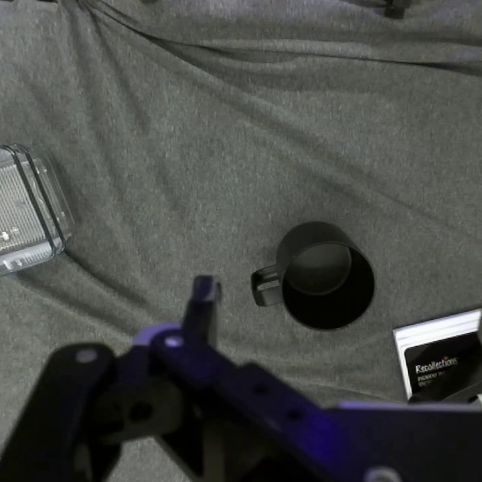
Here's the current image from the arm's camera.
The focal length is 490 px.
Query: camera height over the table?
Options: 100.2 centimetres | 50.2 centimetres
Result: 50.2 centimetres
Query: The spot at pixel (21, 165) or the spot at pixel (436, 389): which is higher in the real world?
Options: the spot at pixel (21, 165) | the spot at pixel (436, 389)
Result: the spot at pixel (21, 165)
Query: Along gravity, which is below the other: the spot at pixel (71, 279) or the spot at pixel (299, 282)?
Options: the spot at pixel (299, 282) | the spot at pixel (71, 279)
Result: the spot at pixel (71, 279)
